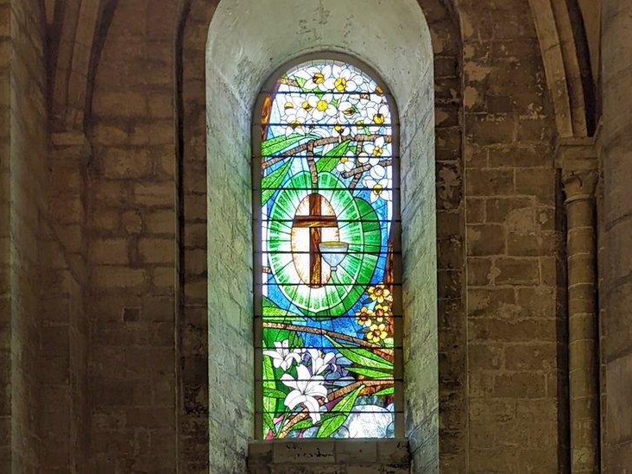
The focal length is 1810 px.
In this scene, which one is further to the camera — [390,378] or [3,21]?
[390,378]

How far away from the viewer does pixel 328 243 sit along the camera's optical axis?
44.2 feet

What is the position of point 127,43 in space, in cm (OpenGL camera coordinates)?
(-125, 128, -1203)

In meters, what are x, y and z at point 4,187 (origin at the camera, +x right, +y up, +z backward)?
(-1.79, 0.28, -10.44)

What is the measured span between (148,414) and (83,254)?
1.13 meters

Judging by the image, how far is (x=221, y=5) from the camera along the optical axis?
12.2m

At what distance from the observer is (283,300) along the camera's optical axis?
13.3 metres

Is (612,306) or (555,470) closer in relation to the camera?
(612,306)

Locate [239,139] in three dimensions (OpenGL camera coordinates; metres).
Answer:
(-0.56, 0.71, -13.18)

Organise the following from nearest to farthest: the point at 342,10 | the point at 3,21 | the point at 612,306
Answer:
the point at 612,306 → the point at 3,21 → the point at 342,10

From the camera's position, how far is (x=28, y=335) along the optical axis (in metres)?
10.9

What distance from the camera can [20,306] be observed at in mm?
10683

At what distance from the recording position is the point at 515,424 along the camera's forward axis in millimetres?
11438

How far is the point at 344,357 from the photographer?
13233 millimetres

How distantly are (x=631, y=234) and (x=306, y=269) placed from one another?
5993 mm

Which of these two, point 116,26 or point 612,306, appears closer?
point 612,306

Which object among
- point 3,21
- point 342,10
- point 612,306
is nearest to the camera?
point 612,306

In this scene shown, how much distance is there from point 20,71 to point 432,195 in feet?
9.68

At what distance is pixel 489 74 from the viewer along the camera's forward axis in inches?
469

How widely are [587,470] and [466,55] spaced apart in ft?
9.24

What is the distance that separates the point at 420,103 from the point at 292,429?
2.51m

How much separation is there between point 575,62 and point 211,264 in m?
2.73

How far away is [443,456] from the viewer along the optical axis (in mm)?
11511
